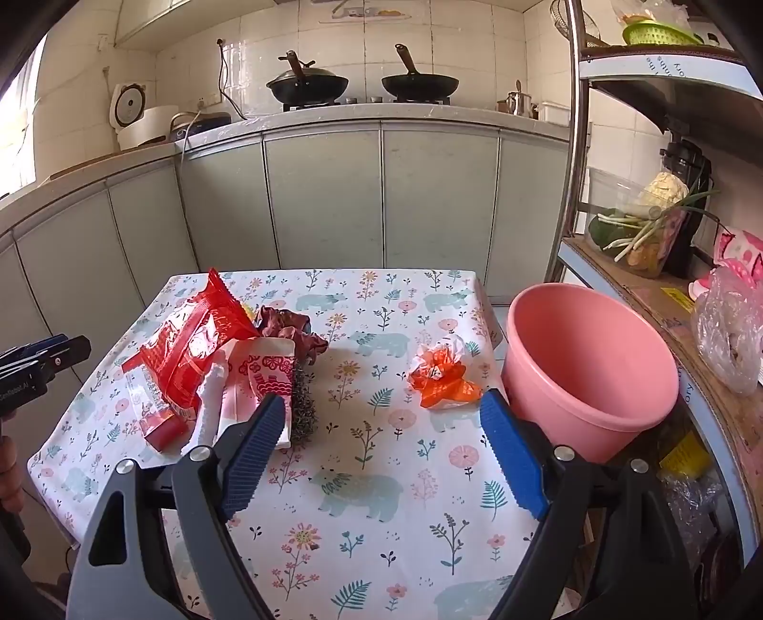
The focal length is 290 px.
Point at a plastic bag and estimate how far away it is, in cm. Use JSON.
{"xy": [435, 373], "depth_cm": 22.9}
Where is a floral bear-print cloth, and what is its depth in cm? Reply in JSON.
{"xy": [393, 515], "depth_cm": 16.4}
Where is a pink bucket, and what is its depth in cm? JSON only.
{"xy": [589, 371], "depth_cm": 35.0}
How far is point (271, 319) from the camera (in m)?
0.258
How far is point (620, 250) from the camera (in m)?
0.377
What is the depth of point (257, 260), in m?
1.048
